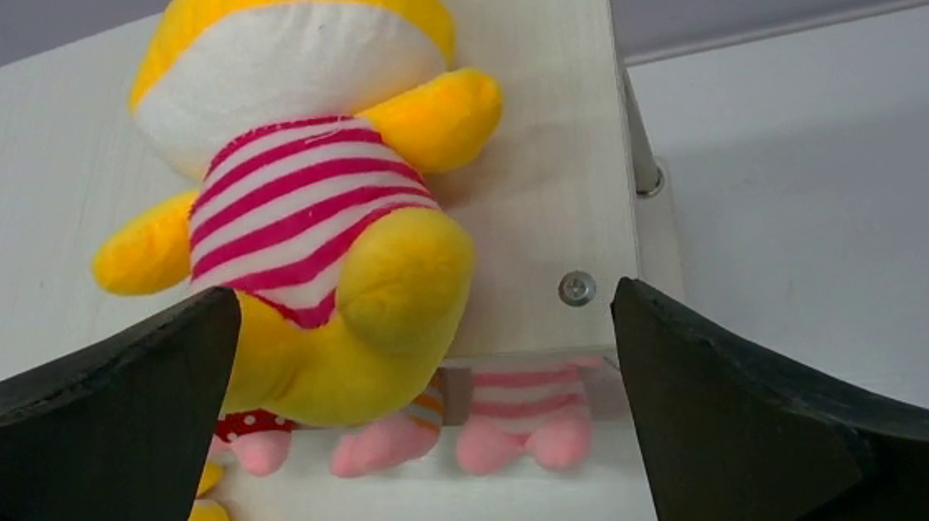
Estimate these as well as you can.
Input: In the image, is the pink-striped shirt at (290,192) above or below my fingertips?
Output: above
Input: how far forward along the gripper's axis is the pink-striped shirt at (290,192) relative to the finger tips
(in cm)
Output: ~4.3 centimetres
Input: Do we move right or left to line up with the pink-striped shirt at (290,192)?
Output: left
